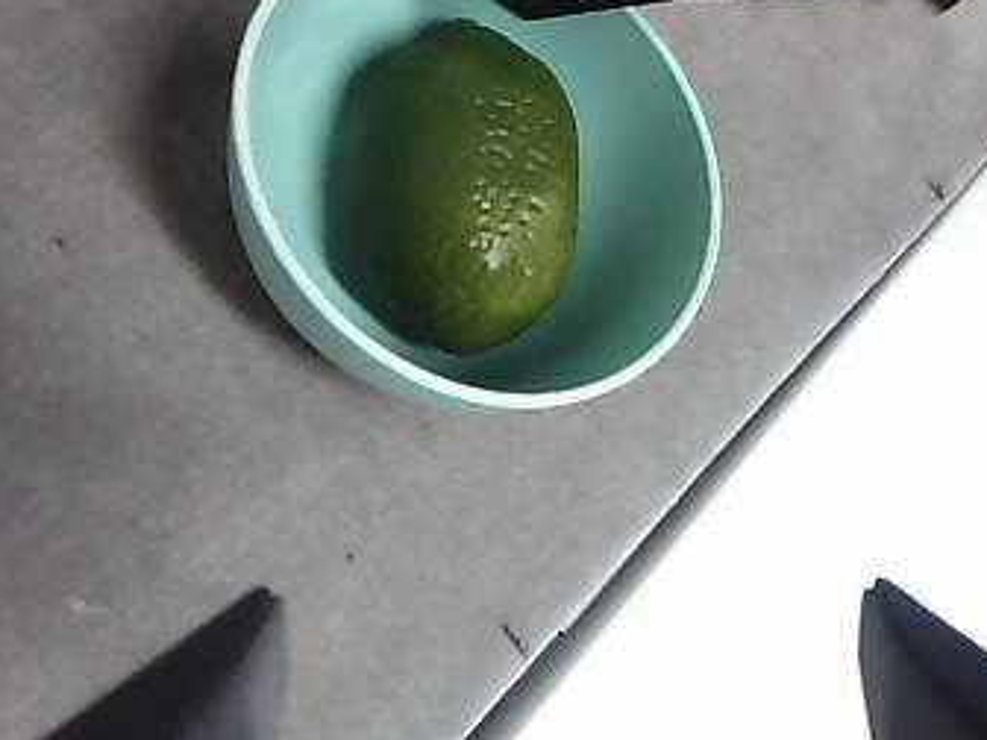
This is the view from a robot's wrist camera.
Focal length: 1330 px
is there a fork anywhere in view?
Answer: no, there's no fork
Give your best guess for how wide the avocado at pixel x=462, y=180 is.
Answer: 5.0 centimetres
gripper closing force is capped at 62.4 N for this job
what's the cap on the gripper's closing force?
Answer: 62.4 N
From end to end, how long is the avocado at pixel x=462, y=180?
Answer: 8.0 centimetres
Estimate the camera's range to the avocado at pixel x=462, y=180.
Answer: 30.3 centimetres
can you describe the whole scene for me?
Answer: a teal bowl sits on a grey surface with a bumpy green avocado-like item inside it. two dark gripper fingers poke in from the bottom corners, and part of a black object shows at the top edge. past the slanted edge of the grey surface, the lower right is bright white.
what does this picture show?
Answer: it's a wrist camera view of a green avocado-like item in a teal bowl on a grey surface, with the gripper's dark fingers at the bottom.
